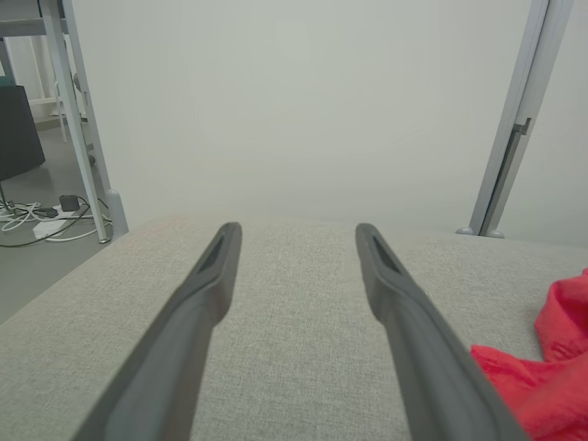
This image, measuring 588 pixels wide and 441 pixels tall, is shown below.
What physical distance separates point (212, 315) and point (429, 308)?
5.3 centimetres

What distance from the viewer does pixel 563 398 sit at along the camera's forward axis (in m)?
0.175

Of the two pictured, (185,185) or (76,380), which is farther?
(185,185)

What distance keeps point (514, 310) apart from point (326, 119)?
53.3cm

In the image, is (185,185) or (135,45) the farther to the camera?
(185,185)

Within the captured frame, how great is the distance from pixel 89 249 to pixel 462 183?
1.243 metres

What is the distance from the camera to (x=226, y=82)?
69.6cm

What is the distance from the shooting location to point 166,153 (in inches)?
32.18

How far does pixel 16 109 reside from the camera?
1.448 m

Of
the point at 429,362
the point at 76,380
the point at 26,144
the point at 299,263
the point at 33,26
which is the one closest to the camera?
the point at 429,362

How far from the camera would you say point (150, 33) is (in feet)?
2.234

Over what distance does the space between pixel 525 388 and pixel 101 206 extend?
1255 millimetres

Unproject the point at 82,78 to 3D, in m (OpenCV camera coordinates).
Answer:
(-0.547, -0.367, 0.771)

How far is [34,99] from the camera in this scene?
8.634 ft

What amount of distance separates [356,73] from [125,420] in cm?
69.0

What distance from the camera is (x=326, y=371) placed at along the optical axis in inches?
9.07

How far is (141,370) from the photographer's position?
59 millimetres

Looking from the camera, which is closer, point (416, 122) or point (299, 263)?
point (299, 263)

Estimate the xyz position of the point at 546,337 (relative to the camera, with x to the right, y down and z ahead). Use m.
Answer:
(0.215, 0.100, 0.244)

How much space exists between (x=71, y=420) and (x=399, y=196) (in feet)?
2.269

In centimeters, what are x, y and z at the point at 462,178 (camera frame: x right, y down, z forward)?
(39.0, -9.7, 67.5)

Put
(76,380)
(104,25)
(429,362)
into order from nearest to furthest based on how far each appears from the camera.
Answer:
(429,362), (76,380), (104,25)

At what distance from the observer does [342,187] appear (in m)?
0.751
